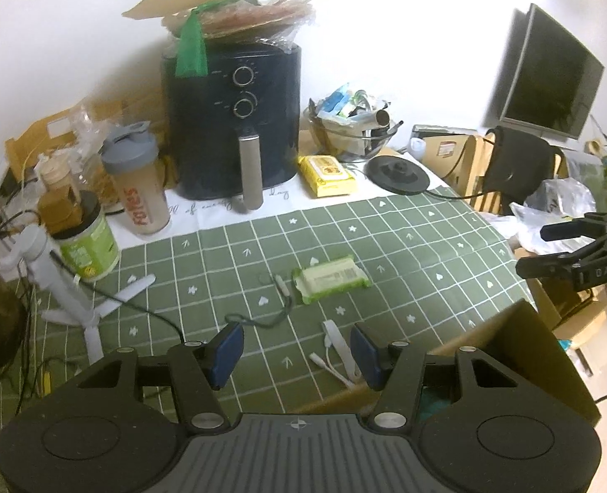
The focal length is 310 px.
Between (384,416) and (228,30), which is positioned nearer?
(384,416)

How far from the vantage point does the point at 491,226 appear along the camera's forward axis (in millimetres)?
604

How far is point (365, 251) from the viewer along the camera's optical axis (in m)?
0.517

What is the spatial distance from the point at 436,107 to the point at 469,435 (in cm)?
121.7

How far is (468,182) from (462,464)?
760mm

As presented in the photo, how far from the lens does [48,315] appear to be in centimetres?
35.9

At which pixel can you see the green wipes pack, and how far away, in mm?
(330, 278), 445 mm

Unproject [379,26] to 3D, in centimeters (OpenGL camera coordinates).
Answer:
(23.2, 66.6, -73.9)

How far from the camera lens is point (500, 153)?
64.6 cm

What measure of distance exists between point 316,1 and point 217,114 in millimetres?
528

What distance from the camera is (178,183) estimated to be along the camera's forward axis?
0.567m

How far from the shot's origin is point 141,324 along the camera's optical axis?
385 mm

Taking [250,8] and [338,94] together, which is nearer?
[250,8]

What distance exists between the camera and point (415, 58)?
845mm

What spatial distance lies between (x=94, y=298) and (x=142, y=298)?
0.090 metres

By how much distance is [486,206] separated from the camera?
0.774 m

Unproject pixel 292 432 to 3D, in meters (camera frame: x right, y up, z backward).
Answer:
(-0.002, -0.038, -0.056)

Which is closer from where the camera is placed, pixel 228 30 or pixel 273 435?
pixel 273 435
